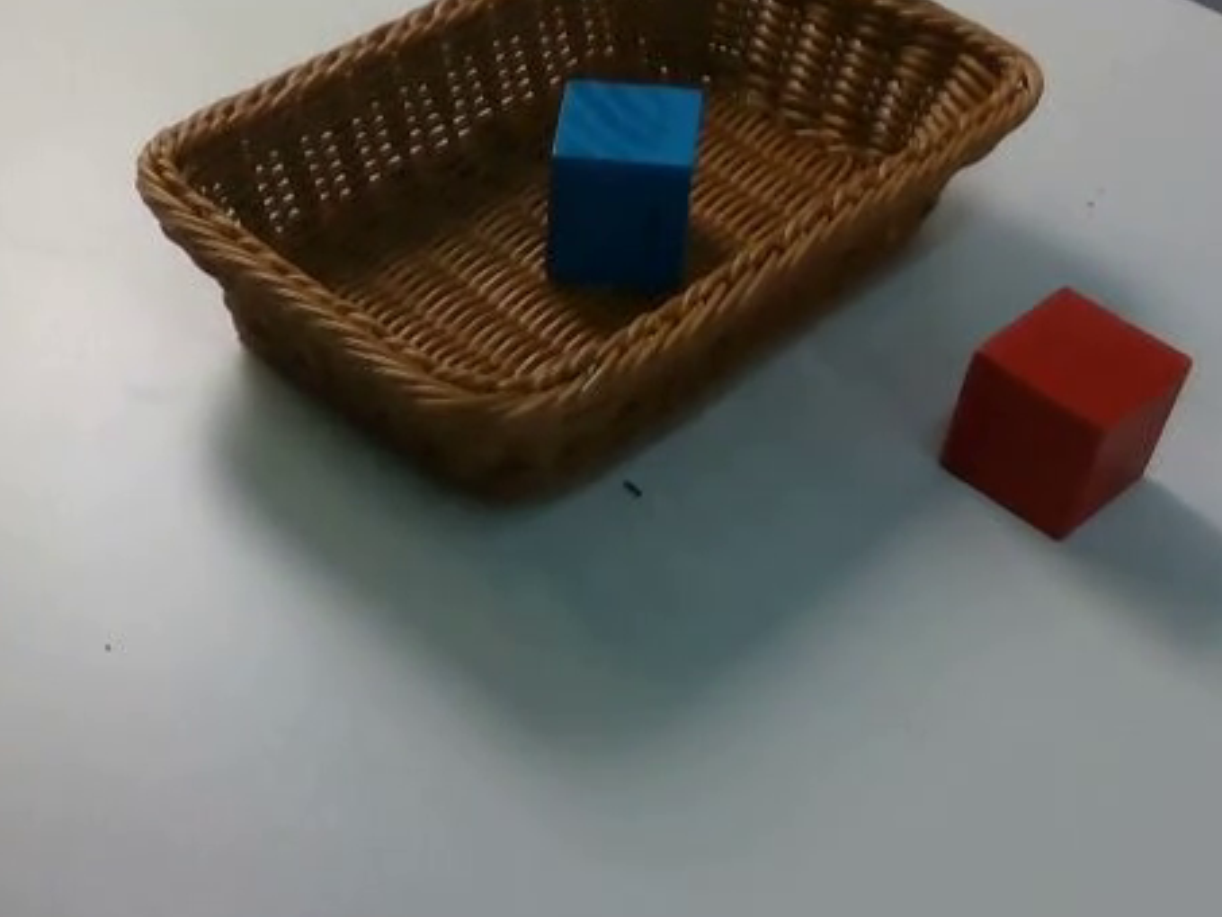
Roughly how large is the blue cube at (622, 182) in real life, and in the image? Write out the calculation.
Physical span ≈ 7.1 cm
Opposite edges: (611, 286), (633, 85)
Span in the image = √((633 - 611)² + (286 - 85)²) = 202 px
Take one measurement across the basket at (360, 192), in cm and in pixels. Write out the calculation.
Physical span ≈ 29.4 cm
Opposite edges: (266, 358), (954, 14)
Span in the image = √((954 - 266)² + (358 - 14)²) = 769 px
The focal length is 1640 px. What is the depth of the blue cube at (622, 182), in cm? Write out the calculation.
Depth = focal length · physical span / span in the image = 1640 · 7.1 / 202 = 57.6 cm
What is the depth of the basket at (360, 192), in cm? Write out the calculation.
Depth = focal length · physical span / span in the image = 1640 · 29.4 / 769 = 62.7 cm
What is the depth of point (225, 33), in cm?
74.5
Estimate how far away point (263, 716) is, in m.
0.49
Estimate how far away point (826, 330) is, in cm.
61.4
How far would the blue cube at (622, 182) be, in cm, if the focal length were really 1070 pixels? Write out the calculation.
Depth = focal length · physical span / span in the image = 1070 · 7.1 / 202 = 37.6 cm
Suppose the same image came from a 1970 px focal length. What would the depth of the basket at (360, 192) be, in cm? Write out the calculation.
Depth = focal length · physical span / span in the image = 1970 · 29.4 / 769 = 75.3 cm
